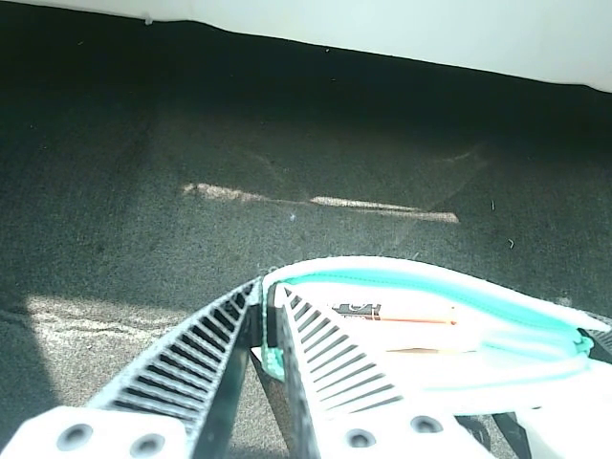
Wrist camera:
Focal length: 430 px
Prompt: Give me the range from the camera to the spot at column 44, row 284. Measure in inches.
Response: About 11.9 in from the camera.

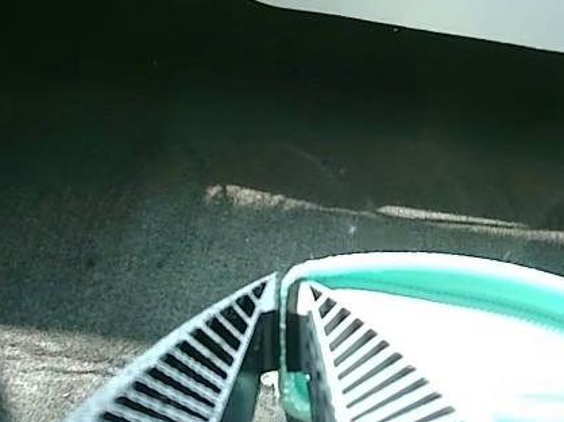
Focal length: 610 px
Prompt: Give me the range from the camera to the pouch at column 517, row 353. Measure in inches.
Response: About 5.9 in from the camera.

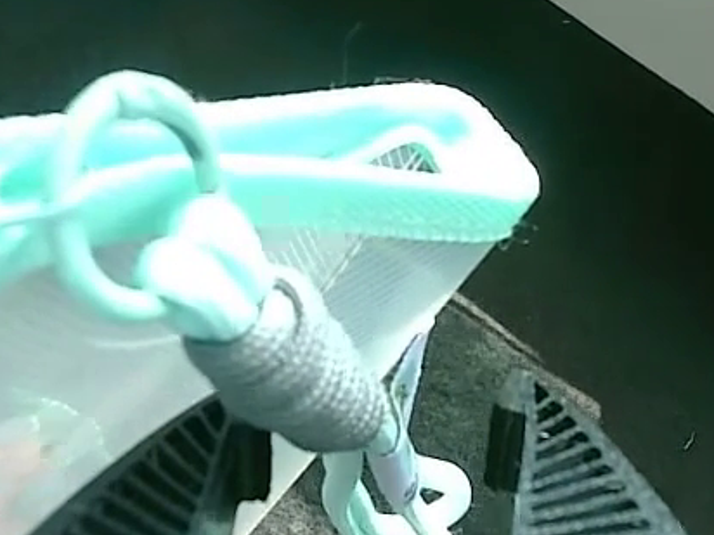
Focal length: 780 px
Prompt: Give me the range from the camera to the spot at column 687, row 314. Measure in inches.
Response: About 14.1 in from the camera.

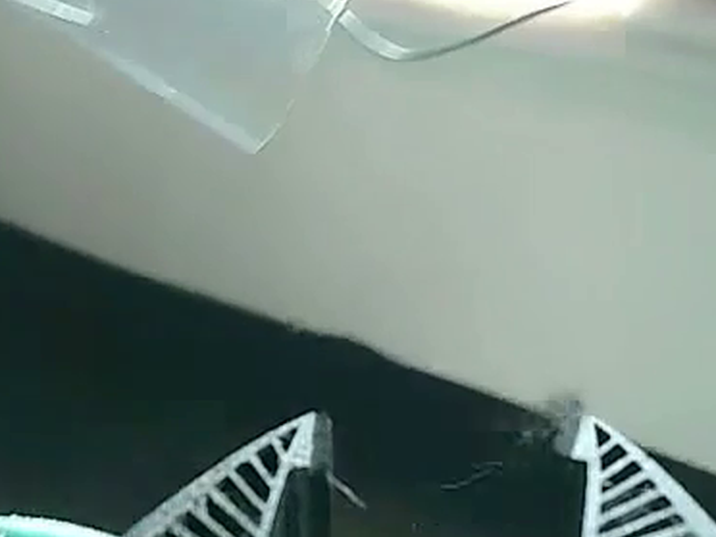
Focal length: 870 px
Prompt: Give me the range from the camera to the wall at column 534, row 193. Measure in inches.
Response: About 18.3 in from the camera.

